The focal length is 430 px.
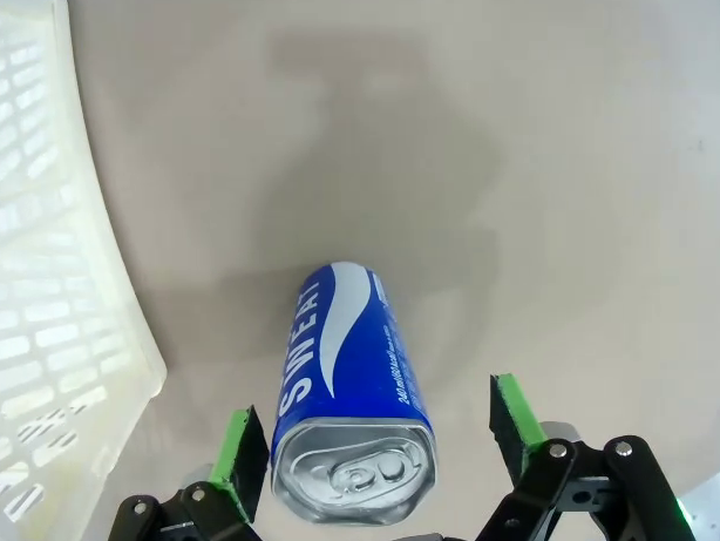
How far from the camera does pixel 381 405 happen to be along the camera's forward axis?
0.111 m

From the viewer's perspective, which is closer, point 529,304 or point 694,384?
point 529,304

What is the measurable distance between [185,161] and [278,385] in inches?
5.70

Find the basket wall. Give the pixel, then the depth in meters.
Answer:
(55, 278), 0.156 meters

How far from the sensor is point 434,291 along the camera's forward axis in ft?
0.801

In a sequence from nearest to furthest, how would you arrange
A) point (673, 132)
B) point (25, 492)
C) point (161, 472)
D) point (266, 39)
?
point (25, 492)
point (266, 39)
point (673, 132)
point (161, 472)

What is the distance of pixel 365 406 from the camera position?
0.361 feet

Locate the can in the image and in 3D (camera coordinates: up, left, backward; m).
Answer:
(350, 372), at (-0.031, 0.003, -0.125)

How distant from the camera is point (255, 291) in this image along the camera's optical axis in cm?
23.5

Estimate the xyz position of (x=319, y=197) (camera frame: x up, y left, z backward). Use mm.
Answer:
(38, 21, -220)

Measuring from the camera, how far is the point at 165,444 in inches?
10.51

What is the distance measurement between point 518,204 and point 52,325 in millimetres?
245

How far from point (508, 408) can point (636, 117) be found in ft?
0.699

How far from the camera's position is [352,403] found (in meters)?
0.112

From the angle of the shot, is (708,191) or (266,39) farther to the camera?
(708,191)

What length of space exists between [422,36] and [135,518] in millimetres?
232

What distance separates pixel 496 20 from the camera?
0.194m

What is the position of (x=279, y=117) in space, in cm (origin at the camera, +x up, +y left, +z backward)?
(7.7, 4.1, -20.5)

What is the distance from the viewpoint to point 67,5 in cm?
16.5
